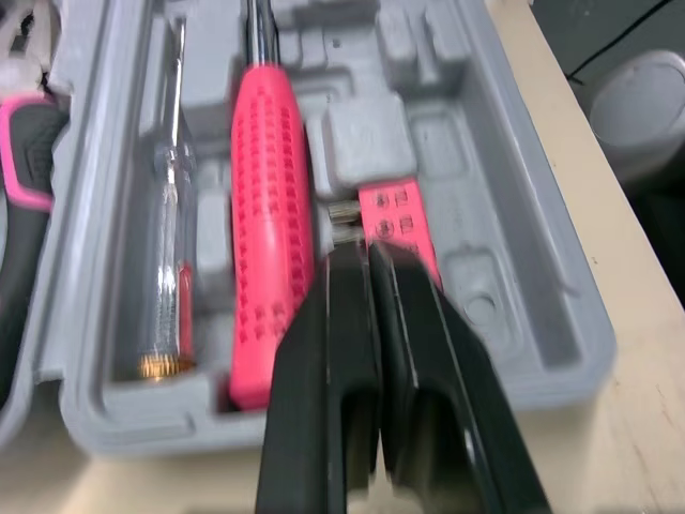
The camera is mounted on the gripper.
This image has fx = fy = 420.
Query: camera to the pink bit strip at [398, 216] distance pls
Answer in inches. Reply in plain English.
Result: Close to 4.2 inches.
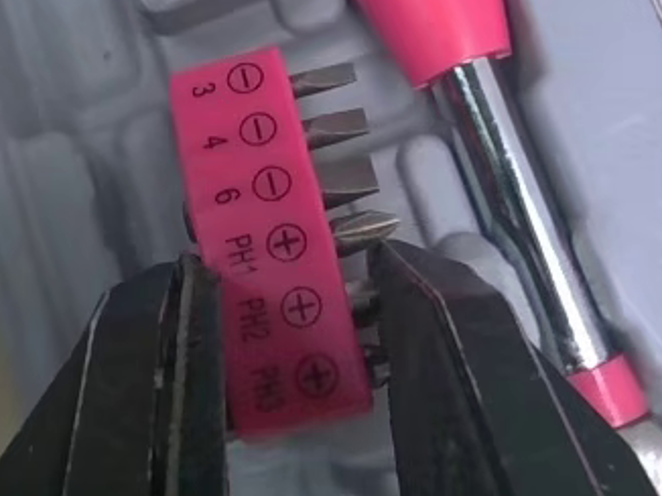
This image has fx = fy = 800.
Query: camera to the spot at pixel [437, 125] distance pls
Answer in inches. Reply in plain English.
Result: Close to 4.8 inches.
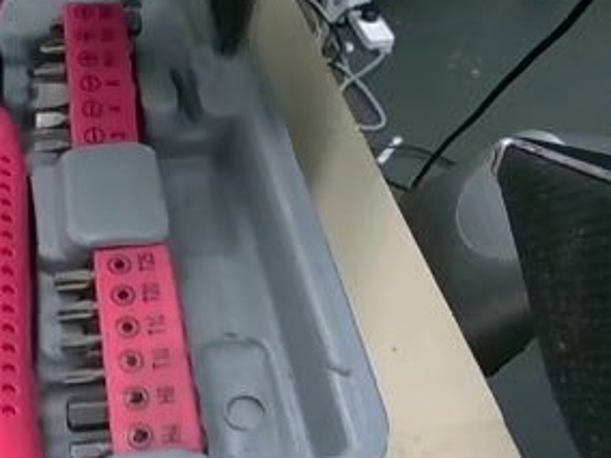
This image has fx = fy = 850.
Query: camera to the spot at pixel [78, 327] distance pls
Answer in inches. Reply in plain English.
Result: Close to 6.4 inches.
